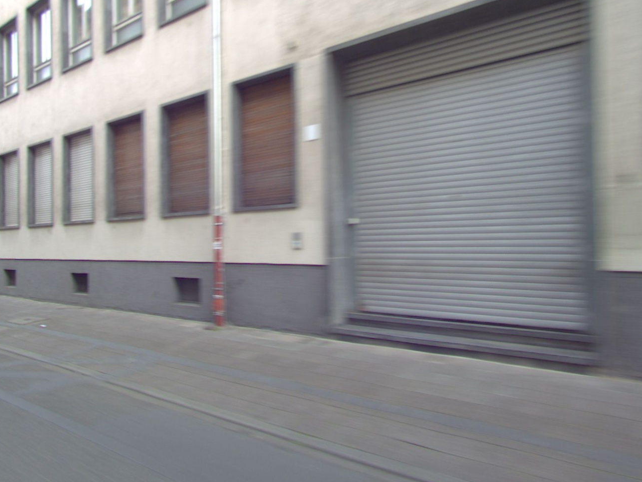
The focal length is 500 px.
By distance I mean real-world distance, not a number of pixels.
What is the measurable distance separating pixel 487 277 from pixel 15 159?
1232cm

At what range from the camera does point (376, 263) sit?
685 centimetres

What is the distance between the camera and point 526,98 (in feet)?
19.1

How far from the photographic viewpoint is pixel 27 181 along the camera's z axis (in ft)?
38.9

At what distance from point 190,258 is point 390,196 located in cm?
368

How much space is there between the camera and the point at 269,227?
7406mm

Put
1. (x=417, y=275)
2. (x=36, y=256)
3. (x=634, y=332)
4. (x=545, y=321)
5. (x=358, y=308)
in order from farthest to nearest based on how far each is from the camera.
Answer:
(x=36, y=256), (x=358, y=308), (x=417, y=275), (x=545, y=321), (x=634, y=332)

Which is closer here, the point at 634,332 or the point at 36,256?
the point at 634,332

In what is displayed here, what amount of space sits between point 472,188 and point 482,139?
571 mm

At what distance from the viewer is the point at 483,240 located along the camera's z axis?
20.0 feet

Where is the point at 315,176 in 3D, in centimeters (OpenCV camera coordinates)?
(-9, -87, 696)

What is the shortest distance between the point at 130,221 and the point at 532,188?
278 inches

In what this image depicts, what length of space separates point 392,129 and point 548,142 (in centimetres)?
185

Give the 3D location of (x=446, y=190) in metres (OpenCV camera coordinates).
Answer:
(1.52, -0.61, 6.34)

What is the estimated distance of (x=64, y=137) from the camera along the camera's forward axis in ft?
35.5

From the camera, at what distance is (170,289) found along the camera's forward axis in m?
8.69

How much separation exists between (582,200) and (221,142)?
16.6 feet

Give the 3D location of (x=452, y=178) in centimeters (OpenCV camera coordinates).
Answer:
(158, -75, 627)

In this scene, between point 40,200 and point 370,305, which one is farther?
point 40,200

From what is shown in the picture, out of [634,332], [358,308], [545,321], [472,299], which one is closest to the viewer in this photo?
[634,332]

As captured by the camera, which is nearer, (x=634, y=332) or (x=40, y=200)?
(x=634, y=332)

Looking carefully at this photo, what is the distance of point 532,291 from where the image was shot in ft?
19.1

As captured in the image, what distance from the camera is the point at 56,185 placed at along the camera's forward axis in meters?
11.0
